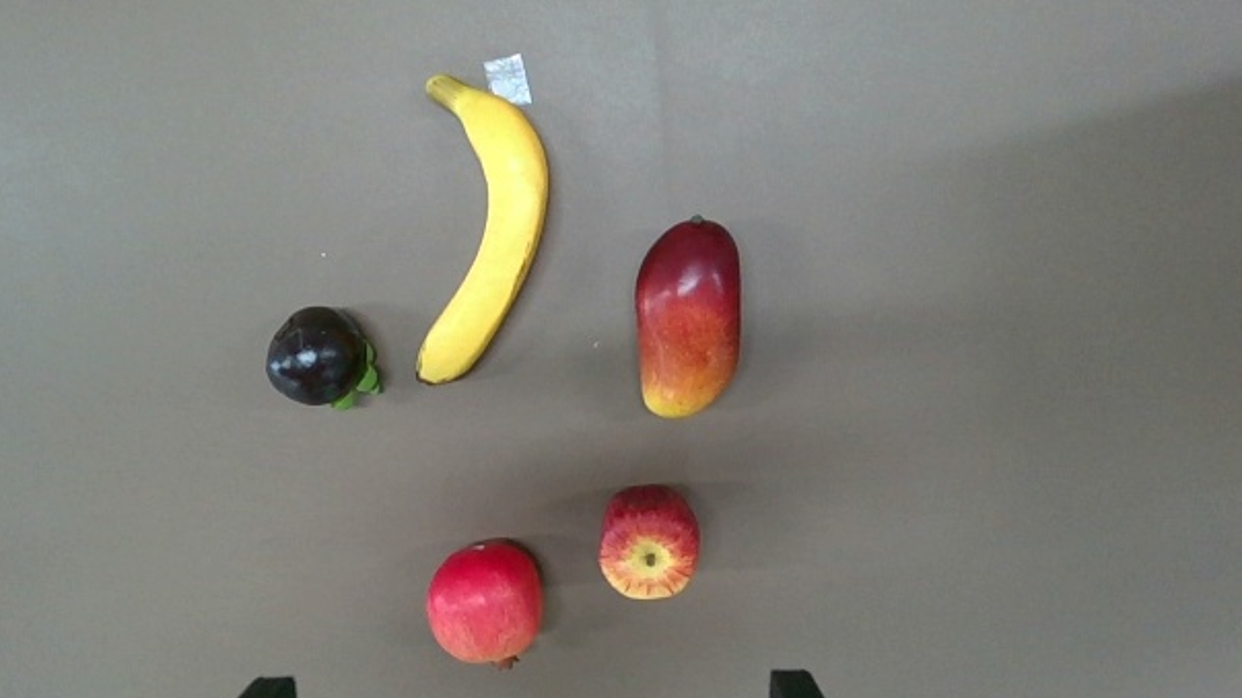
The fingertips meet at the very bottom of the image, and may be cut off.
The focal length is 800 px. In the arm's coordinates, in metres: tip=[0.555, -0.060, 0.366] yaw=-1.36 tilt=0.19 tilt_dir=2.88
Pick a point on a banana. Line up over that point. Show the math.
Banana: pixel (489, 227)
Going straight down, the gripper lands at: (623, 337)
Error right in the image ~ -0.077 m
Error up in the image ~ 0.075 m
Image right, in the arm's axes = (cos(yaw), sin(yaw)) = (cos(-1.36), sin(-1.36)) = (0.209, -0.978)
Image up, in the arm's axes = (-sin(yaw), cos(yaw)) = (0.978, 0.209)
Move = error right * image right + error up * image up = -0.077 * (0.209, -0.978) + 0.075 * (0.978, 0.209) = (0.057, 0.091) m
Goal = tip + move = (0.555, -0.060) + (0.057, 0.091) = (0.612, 0.031) m
Length of the move = sqrt(0.057**2 + 0.091**2) = 0.107 m
Lined up to begin with (within 0.02 m)? 0.107 >= 0.02, so no
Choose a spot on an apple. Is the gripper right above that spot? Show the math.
Apple: pixel (651, 542)
Going straight down, the gripper lands at: (623, 337)
Error right in the image ~ 0.019 m
Error up in the image ~ -0.116 m
Image right, in the arm's axes = (cos(yaw), sin(yaw)) = (cos(-1.36), sin(-1.36)) = (0.209, -0.978)
Image up, in the arm's axes = (-sin(yaw), cos(yaw)) = (0.978, 0.209)
Move = error right * image right + error up * image up = 0.019 * (0.209, -0.978) + (-0.116) * (0.978, 0.209) = (-0.109, -0.043) m
Goal = tip + move = (0.555, -0.060) + (-0.109, -0.043) = (0.446, -0.103) m
Length of the move = sqrt((-0.109)**2 + (-0.043)**2) = 0.117 m
Lined up (within 0.02 m)? 0.117 >= 0.02, so no
